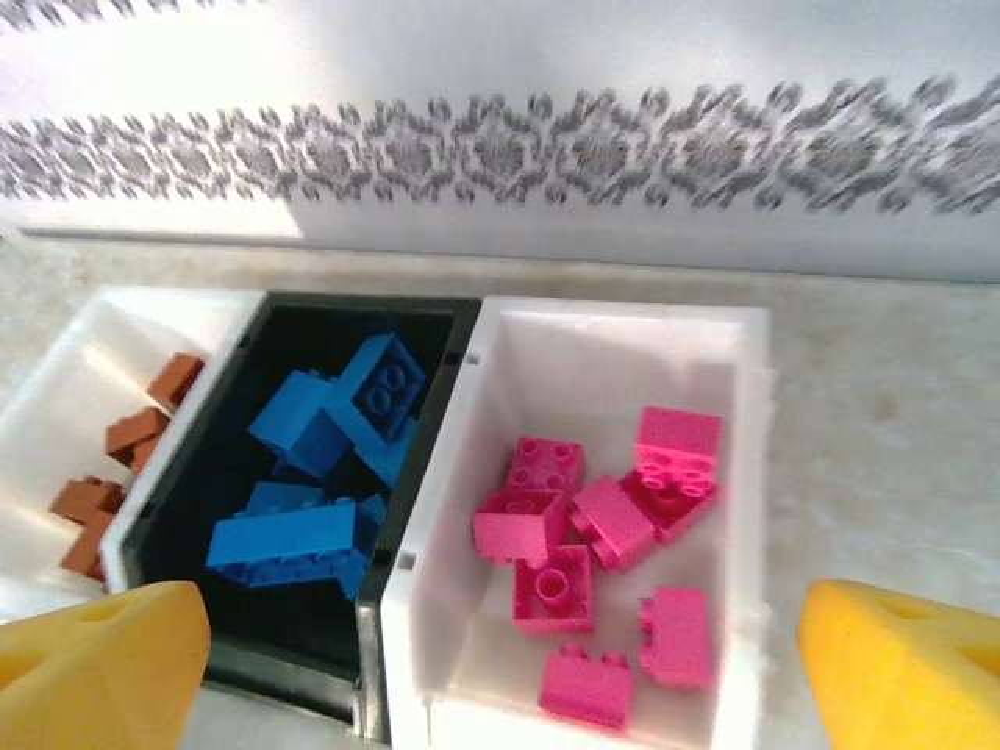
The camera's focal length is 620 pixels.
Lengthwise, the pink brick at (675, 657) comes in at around 34 mm.
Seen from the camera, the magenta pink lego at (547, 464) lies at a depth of 288 mm.
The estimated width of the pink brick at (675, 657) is 22 mm.
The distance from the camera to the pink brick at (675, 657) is 220 mm.
